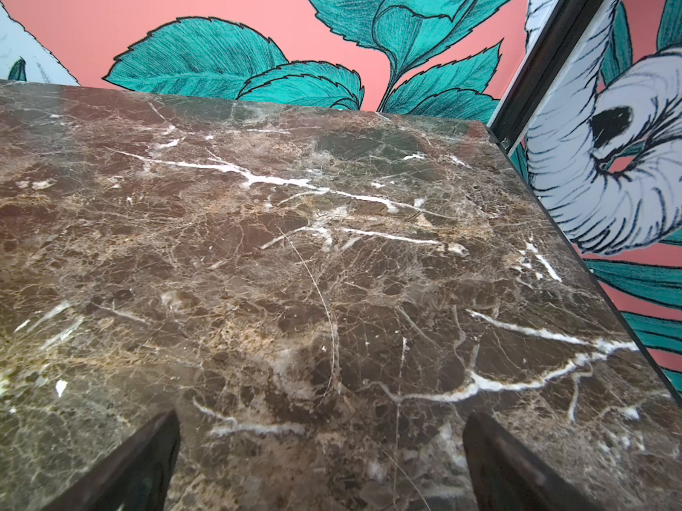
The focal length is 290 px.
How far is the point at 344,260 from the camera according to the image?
0.708 ft

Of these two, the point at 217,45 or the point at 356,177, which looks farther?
the point at 217,45

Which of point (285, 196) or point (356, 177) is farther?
point (356, 177)

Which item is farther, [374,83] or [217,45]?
[374,83]

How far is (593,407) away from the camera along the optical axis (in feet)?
0.588

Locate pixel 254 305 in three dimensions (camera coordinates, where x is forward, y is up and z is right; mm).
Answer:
(181, -31, -56)

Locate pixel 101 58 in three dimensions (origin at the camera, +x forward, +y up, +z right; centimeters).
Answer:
(31.5, 21.3, -27.7)

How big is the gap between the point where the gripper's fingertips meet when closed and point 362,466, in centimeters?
6.7

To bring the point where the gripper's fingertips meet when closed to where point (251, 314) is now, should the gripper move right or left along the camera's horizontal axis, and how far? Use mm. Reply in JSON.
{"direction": "left", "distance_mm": 49}

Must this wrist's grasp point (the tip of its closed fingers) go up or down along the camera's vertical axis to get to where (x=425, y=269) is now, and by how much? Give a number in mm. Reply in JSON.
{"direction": "up", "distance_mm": 42}

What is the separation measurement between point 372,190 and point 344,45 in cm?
19.6

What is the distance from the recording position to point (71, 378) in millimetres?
138

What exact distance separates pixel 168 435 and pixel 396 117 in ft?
1.247

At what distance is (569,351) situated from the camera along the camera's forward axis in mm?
201

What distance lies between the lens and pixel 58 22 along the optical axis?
289 mm

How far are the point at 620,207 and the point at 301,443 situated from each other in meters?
0.357

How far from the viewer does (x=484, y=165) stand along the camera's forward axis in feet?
1.096

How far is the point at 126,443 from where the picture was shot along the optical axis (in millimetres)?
72

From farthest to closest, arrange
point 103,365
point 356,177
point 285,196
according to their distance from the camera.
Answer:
point 356,177 > point 285,196 > point 103,365

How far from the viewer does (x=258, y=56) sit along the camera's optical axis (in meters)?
0.344

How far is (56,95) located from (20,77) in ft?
0.259

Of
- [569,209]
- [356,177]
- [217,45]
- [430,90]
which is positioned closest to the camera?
[356,177]

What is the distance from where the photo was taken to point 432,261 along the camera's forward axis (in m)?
0.230

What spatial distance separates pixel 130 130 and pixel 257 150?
129 mm

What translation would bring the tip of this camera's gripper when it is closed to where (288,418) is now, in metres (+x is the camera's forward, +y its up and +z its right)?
(0.053, -0.027, -0.019)

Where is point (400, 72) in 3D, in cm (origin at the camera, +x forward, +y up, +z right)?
(38.1, 21.9, 7.5)

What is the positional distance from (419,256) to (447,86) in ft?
0.936
